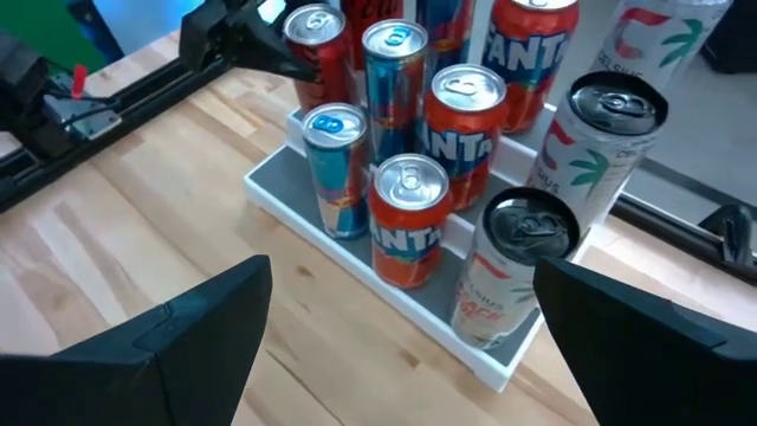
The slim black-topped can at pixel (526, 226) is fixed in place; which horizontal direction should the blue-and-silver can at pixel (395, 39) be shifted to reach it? right
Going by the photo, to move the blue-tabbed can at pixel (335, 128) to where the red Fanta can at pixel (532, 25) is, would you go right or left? right
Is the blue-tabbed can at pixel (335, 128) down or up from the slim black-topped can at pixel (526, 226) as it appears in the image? up
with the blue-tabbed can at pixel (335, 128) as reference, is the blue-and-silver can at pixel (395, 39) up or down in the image up
